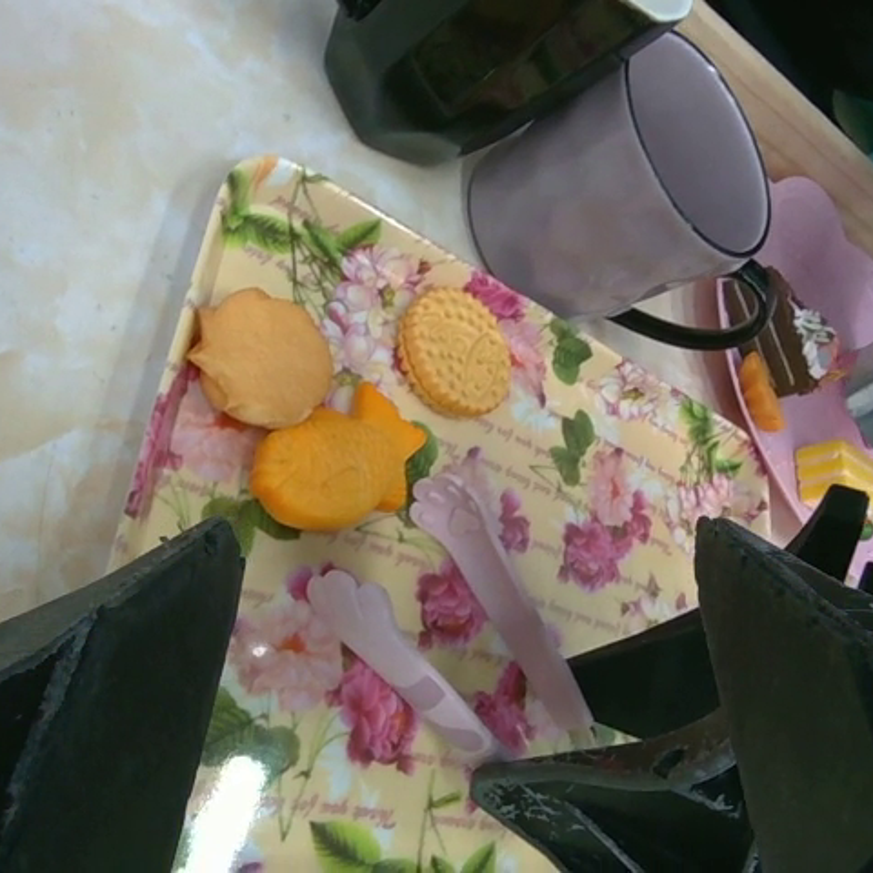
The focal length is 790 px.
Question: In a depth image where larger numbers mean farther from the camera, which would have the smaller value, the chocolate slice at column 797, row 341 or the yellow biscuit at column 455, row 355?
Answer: the yellow biscuit

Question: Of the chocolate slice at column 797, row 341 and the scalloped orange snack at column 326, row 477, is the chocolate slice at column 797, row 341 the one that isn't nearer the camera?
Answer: yes

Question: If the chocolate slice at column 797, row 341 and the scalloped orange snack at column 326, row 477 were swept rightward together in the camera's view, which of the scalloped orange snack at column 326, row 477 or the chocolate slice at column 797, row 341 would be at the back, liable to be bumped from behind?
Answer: the scalloped orange snack

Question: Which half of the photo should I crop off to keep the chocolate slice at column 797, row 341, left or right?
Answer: left

